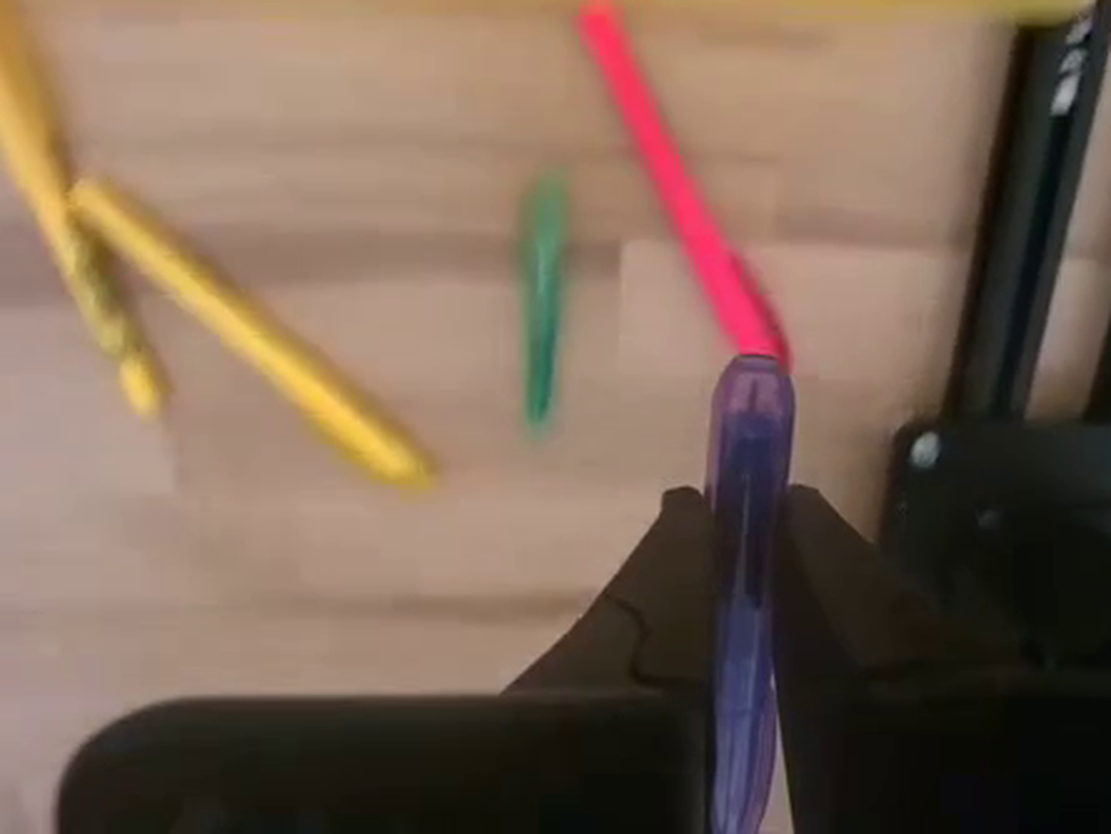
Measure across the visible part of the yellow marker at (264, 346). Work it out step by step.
True size ≈ 13.8 cm
Endpoints: (78, 183), (424, 485)
Apparent size = √((424 − 78)² + (485 − 183)²) = 459 px
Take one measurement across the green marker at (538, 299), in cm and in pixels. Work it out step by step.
True size ≈ 8.4 cm
Endpoints: (528, 422), (550, 173)
Apparent size = √((550 − 528)² + (422 − 173)²) = 250 px
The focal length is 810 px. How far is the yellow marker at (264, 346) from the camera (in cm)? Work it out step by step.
Distance from the camera = focal length × true size / apparent size = 810 × 13.8 / 459 = 24.4 cm
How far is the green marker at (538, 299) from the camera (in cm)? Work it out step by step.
Distance from the camera = focal length × true size / apparent size = 810 × 8.4 / 250 = 27.2 cm
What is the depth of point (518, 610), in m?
0.31
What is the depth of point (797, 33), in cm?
24.0
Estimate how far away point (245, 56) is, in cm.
23.3
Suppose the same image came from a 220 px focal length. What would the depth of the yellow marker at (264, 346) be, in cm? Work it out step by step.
Distance from the camera = focal length × true size / apparent size = 220 × 13.8 / 459 = 6.6 cm
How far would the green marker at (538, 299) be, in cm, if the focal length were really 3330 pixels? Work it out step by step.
Distance from the camera = focal length × true size / apparent size = 3330 × 8.4 / 250 = 111.9 cm
